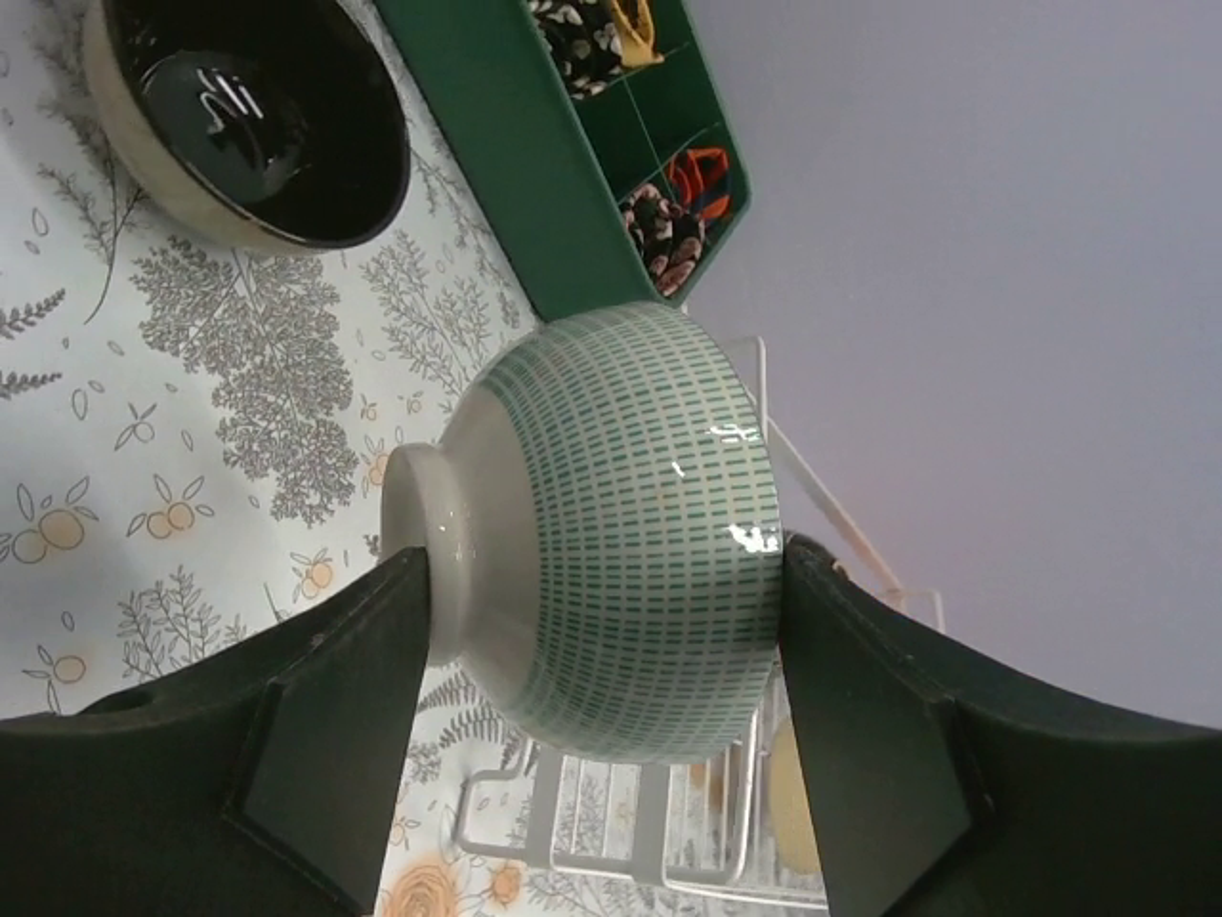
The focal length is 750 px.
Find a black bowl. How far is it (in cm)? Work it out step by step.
Location: (252, 113)
Endpoints: (104, 127), (405, 127)
Span in the image = 405 - 104 = 301 px
Actual span: about 10.8 cm
Distance from the camera = focal length * actual span / span in the image = 750 * 10.8 / 301 = 26.9 cm
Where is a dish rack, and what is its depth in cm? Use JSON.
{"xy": [652, 822], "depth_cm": 29.0}
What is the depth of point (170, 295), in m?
0.271
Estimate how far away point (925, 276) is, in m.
0.588
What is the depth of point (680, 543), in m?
0.135
